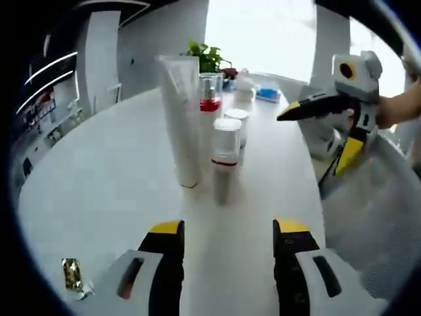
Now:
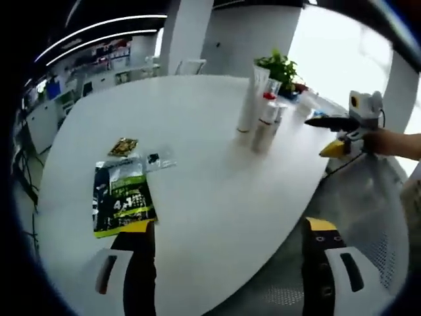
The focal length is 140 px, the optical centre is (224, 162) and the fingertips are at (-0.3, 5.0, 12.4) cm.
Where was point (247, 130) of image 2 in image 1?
[194, 181]
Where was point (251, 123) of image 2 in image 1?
[198, 166]
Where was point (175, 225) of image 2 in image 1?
out of view
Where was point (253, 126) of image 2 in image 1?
[203, 170]
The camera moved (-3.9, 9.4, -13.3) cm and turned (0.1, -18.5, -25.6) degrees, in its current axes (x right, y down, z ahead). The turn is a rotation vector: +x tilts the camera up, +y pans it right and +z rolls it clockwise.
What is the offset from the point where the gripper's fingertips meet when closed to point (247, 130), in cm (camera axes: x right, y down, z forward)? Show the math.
Match in image 1: (194, 181)
Lens distortion: small
Without the rotation = (194, 181) rotated by (-0.1, 18.5, 25.6) degrees = (233, 176)
Parallax in y = 176 - 130 = 46 px
Pixels from centre = 176 - 162 = 14 px
Depth = (focal length × move down - pixels from centre × move ahead) / parallax = (140 × 9.4 - 14 × (-13.3)) / 46 = (1316 - (-186.2)) / 46 = 1502.2 / 46 = 32.7 cm
Right of the camera ≈ 5.5 cm
Down from the camera ≈ -7.7 cm
Offset = (right, down, depth) - fingertips = (5.5, -7.7, 32.7) - (-0.3, 5.0, 12.4) = (5.8, -12.7, 20.3) cm
If I closed now, would that point be between the fingertips? no
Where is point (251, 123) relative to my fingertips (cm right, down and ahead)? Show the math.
Match in image 1: (198, 166)
Lens distortion: small
Without the rotation = (198, 166) rotated by (-0.1, 18.5, 25.6) degrees = (243, 165)
Parallax in y = 165 - 123 = 42 px
Pixels from centre = 165 - 162 = 3 px
Depth = (focal length × move down - pixels from centre × move ahead) / parallax = (140 × 9.4 - 3 × (-13.3)) / 42 = (1316 - (-39.9)) / 42 = 1355.9 / 42 = 32.3 cm
Right of the camera ≈ 6.6 cm
Down from the camera ≈ -9.3 cm
Offset = (right, down, depth) - fingertips = (6.6, -9.3, 32.3) - (-0.3, 5.0, 12.4) = (6.9, -14.3, 19.9) cm
If I closed now, would that point be between the fingertips? no
